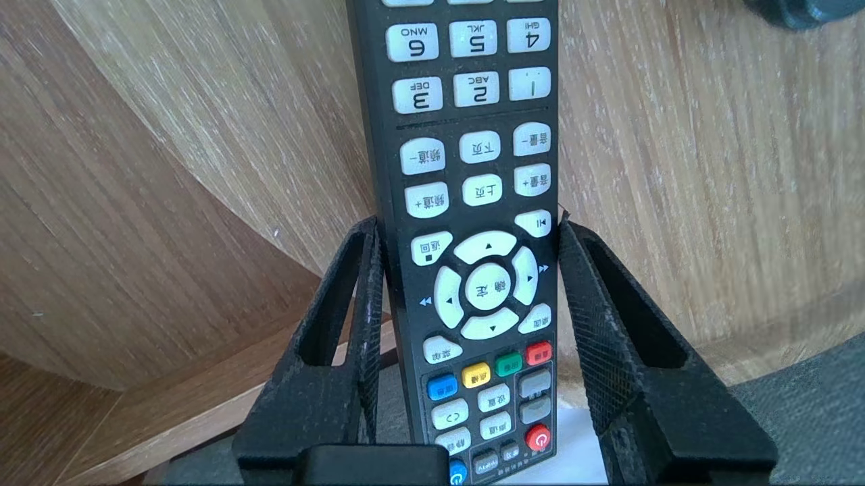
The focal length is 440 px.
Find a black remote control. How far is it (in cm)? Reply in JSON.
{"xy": [455, 56], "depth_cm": 9.7}
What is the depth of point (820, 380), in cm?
35.9
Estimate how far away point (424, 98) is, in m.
0.098
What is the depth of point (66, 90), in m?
0.191
